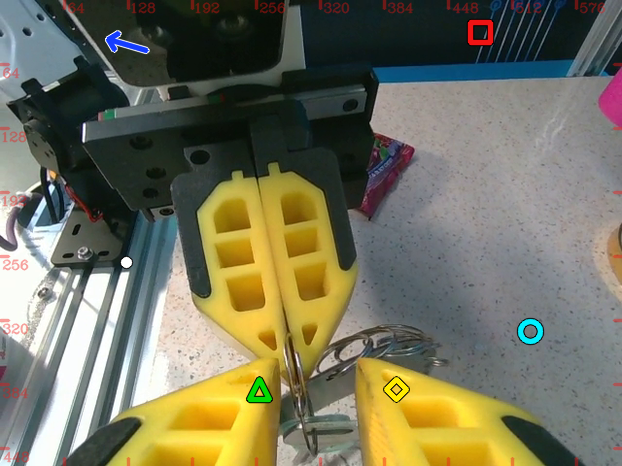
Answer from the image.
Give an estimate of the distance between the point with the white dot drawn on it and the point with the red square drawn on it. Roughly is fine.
around 66 centimetres
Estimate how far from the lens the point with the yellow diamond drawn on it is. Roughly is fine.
around 7 centimetres
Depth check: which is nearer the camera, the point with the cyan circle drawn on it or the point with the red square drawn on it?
the point with the cyan circle drawn on it
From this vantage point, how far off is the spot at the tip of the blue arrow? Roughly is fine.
around 8 centimetres
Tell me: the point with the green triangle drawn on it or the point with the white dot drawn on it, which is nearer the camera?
the point with the green triangle drawn on it
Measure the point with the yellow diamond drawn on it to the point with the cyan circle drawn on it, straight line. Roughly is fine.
around 33 centimetres
